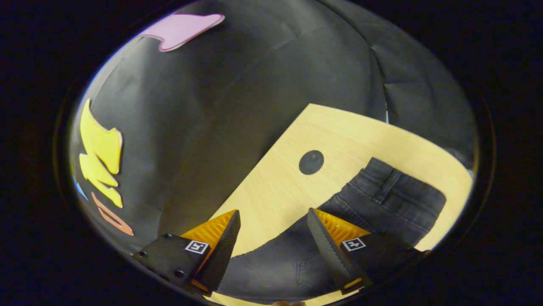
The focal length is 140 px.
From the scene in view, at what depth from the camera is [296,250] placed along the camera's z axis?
0.494ft

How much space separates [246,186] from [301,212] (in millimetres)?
190

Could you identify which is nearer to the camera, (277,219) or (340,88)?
(277,219)

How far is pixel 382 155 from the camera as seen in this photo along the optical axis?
156mm

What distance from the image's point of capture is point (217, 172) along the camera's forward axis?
1.085 ft

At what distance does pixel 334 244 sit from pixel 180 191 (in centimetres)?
36.8

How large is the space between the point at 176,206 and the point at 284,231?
33.0cm

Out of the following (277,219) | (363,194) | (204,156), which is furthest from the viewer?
(204,156)

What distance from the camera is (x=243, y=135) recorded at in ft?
1.040

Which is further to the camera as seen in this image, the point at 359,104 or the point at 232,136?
the point at 359,104

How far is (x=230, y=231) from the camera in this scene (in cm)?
10.1

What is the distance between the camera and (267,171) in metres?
0.328

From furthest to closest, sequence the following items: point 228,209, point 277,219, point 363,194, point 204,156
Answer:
1. point 228,209
2. point 204,156
3. point 277,219
4. point 363,194

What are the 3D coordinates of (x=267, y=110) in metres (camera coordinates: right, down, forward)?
(-0.011, -0.125, 0.313)

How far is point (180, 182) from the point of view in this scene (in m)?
0.283

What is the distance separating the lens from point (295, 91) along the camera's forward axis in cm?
31.6

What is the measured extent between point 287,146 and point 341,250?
0.926 ft

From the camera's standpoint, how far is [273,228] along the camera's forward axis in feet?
0.723

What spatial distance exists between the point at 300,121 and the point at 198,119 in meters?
0.249

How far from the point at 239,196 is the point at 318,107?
0.347 metres

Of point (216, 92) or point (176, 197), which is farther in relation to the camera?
point (176, 197)

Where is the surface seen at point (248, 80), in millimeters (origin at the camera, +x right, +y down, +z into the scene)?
(-50, -186, 247)

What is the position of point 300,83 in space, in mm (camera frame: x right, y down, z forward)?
(74, -217, 308)
